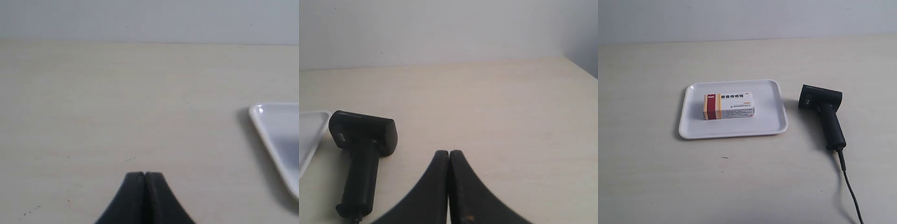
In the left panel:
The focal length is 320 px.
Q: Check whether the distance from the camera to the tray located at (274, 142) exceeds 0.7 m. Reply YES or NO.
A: NO
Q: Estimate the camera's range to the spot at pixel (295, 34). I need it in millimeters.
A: 669
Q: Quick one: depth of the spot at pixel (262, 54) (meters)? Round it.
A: 0.64
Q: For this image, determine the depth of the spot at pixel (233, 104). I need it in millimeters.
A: 487
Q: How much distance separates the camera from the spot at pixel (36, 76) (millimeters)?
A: 540
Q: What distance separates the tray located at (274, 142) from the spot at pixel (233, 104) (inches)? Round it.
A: 4
